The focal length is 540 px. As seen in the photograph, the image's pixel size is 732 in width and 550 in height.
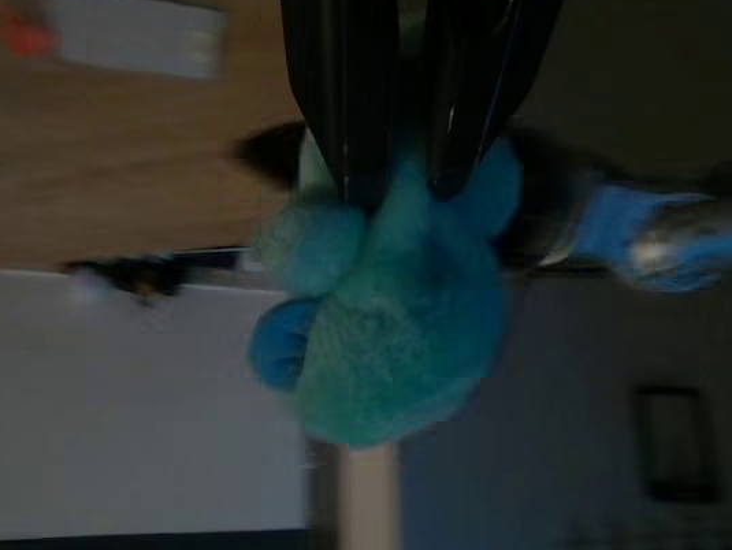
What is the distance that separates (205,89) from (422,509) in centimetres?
35.1

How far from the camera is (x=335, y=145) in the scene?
0.081 metres

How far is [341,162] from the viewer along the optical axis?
0.083 meters

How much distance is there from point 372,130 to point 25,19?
0.308 meters

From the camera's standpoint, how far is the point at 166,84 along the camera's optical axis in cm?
34.2

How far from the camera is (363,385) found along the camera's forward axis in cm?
9.9

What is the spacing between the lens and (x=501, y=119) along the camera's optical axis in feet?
0.263

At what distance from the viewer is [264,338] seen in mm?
123

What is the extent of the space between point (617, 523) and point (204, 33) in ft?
1.620

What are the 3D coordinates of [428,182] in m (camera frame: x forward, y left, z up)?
(0.094, -0.011, 0.016)

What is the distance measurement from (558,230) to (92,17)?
273 millimetres

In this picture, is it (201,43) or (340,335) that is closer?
(340,335)

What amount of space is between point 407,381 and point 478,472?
0.389 metres

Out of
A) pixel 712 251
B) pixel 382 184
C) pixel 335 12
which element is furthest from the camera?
pixel 712 251

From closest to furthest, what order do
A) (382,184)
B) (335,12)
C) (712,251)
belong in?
(335,12) < (382,184) < (712,251)

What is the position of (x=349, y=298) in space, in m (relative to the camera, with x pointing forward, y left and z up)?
(0.100, 0.003, -0.004)

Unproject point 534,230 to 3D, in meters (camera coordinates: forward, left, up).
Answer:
(0.243, -0.075, 0.020)

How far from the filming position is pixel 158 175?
0.429m

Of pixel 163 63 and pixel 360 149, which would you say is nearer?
pixel 360 149

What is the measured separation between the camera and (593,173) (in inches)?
10.01

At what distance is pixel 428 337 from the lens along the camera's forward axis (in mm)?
96

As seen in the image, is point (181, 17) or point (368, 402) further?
point (181, 17)

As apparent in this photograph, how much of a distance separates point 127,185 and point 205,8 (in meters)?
0.196
